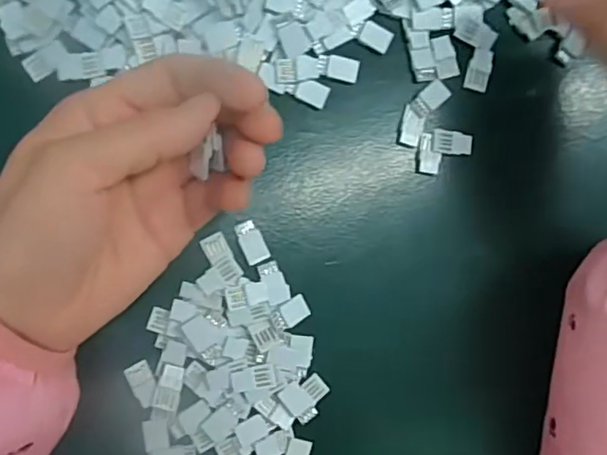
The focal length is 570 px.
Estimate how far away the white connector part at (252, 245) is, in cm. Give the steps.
Edges: (242, 222), (261, 262)
Real size ≈ 2.1 cm
Size in pixels = sqrt((261 - 242)^2 + (262 - 222)^2) = 44 px
Distance = focal length * real size / size in pixels = 570 * 2.1 / 44 = 27.2 cm
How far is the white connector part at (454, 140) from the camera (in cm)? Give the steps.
Edges: (431, 140), (472, 146)
Real size ≈ 2.1 cm
Size in pixels = sqrt((472 - 431)^2 + (146 - 140)^2) = 41 px
Distance = focal length * real size / size in pixels = 570 * 2.1 / 41 = 29.2 cm
